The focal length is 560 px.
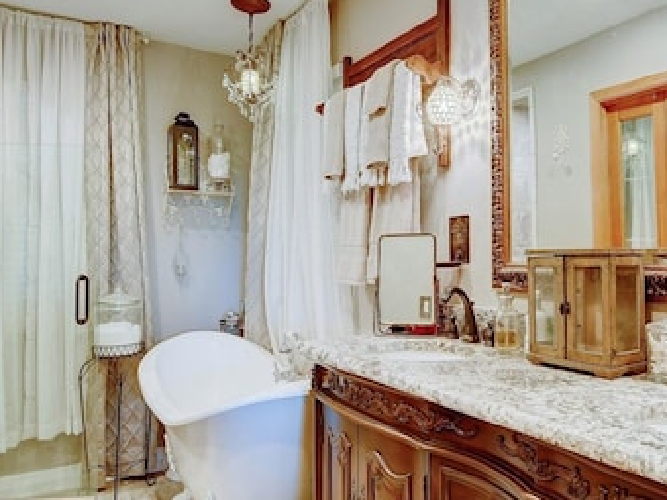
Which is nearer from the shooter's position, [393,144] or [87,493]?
[393,144]

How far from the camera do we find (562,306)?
136 centimetres

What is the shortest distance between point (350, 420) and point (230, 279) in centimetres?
243

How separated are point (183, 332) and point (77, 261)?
0.82m

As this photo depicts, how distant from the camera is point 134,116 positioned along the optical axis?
3.53 meters

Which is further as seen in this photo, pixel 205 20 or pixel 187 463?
pixel 205 20

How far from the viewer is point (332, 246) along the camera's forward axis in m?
2.75

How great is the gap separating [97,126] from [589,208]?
2.88m

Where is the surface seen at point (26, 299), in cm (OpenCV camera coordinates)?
(-156, 26, 318)

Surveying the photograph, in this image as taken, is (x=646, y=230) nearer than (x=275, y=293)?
Yes

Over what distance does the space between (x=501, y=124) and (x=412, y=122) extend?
401 mm

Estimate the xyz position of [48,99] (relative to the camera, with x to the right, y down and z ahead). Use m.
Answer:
(-1.54, -0.84, 3.35)

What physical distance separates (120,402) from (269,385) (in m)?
0.92

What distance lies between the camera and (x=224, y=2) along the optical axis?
3.12 meters

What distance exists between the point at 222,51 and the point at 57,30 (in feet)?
3.10

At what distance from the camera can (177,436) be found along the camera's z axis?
7.72ft

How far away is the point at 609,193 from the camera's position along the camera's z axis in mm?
1487

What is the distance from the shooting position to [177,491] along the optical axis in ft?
10.6

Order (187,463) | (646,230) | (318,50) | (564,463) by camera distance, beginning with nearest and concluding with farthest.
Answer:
(564,463)
(646,230)
(187,463)
(318,50)

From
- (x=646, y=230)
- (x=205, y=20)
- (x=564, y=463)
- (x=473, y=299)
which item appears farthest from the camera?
(x=205, y=20)

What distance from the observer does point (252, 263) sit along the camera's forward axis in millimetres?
3482

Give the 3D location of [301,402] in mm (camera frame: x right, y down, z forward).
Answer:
(-112, 609, 2266)

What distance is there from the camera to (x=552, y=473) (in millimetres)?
937
